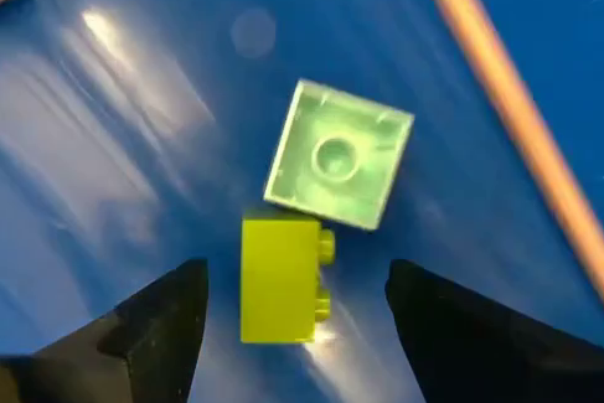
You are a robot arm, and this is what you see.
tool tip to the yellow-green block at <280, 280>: 1.4 cm.
